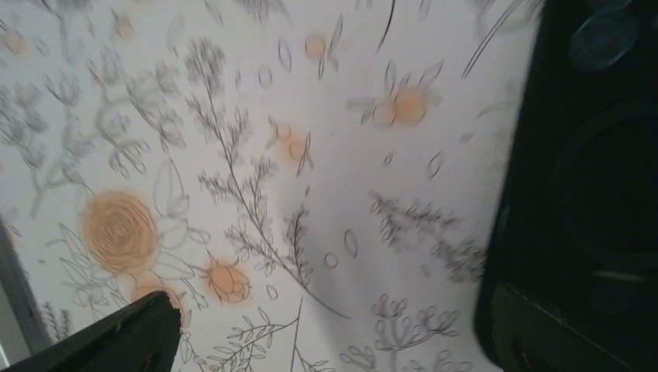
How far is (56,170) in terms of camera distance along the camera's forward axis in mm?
153

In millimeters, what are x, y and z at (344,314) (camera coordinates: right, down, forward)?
(6, 53, 142)

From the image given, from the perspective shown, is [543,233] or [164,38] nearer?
[543,233]

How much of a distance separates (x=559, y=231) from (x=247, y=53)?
13.2 cm

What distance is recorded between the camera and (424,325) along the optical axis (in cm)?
13.7

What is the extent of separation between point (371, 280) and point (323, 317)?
0.027 m

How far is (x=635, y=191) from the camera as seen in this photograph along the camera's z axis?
10.7 centimetres

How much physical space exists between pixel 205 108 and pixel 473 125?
0.106 metres

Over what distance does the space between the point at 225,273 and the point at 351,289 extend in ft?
0.184

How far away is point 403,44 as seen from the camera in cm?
12.2

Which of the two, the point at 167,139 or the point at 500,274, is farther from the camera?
the point at 167,139

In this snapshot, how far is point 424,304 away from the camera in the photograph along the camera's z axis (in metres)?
0.136

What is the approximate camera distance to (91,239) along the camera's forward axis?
15.6cm

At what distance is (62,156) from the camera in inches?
5.96

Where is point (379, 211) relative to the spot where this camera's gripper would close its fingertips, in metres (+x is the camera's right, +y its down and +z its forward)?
(0.017, -0.025, 0.037)

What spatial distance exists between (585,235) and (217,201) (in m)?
0.138

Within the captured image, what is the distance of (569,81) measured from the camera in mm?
106

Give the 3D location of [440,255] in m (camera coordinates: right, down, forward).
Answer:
(0.043, 0.026, 0.131)

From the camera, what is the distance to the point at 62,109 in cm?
14.8

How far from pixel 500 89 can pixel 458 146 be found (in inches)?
0.97

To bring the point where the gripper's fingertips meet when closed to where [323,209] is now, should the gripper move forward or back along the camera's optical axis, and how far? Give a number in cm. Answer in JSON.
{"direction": "forward", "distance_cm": 4.1}

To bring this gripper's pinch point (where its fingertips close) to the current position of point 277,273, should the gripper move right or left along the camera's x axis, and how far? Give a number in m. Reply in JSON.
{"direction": "left", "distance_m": 0.025}

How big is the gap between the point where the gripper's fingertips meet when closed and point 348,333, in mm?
55

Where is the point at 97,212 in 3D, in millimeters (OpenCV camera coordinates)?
(-108, 11, 153)
